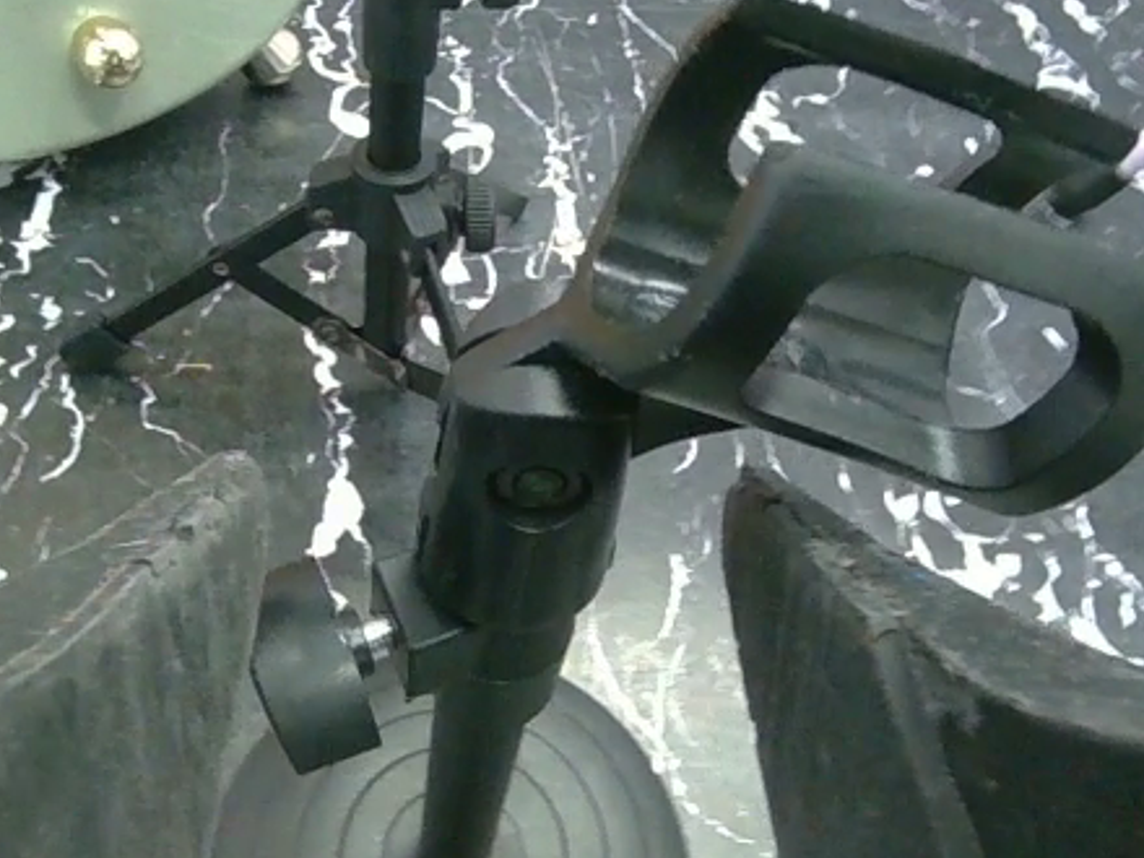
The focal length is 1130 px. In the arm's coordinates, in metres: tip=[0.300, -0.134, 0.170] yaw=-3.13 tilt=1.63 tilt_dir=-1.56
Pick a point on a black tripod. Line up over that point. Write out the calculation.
Black tripod: at (388, 193)
Spot straight below the gripper: (437, 838)
Gap right in the image: about -0.021 m
Gap up in the image: about 0.138 m
Image right, in the arm's axes = (cos(yaw), sin(yaw)) = (cos(-3.13), sin(-3.13)) = (-1.000, -0.012)
Image up, in the arm's axes = (-sin(yaw), cos(yaw)) = (0.012, -1.000)
Move = gap right * image right + gap up * image up = -0.021 * (-1.000, -0.012) + 0.138 * (0.012, -1.000) = (0.023, -0.138) m
New position = tip + move = (0.300, -0.134) + (0.023, -0.138) = (0.323, -0.272) m
Distance to move = sqrt(0.023^2 + (-0.138)^2) = 0.140 m
Already lined up (within 0.02 m)? 0.140 >= 0.02, so no
